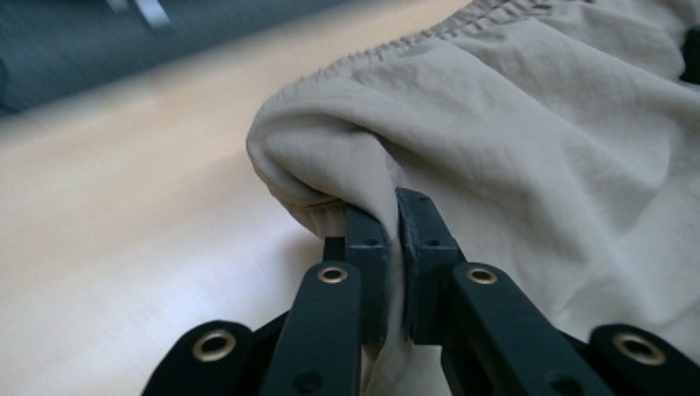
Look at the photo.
the surface at [17, 155] camera depth	248 mm
greater camera distance (the surface at [127, 137], the surface at [378, 127])	the surface at [127, 137]
the surface at [598, 289] or the surface at [372, 121] farther away	the surface at [598, 289]
closest between the surface at [136, 261] and the surface at [560, 269]	the surface at [560, 269]
spatial distance the surface at [598, 289] to the surface at [560, 269]	20 mm
